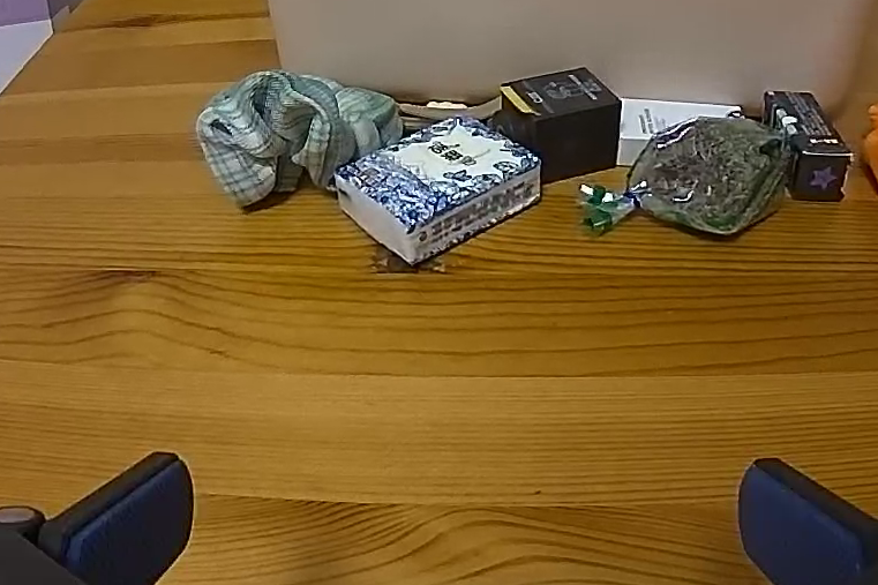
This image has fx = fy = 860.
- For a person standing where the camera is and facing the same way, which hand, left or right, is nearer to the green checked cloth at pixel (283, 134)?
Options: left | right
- left
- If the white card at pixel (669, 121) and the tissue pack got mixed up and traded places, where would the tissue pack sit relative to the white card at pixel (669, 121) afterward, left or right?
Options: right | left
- right
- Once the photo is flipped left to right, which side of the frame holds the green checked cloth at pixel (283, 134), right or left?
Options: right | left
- right
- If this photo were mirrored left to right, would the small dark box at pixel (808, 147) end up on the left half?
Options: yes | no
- yes
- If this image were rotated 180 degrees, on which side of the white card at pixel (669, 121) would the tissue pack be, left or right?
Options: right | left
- right
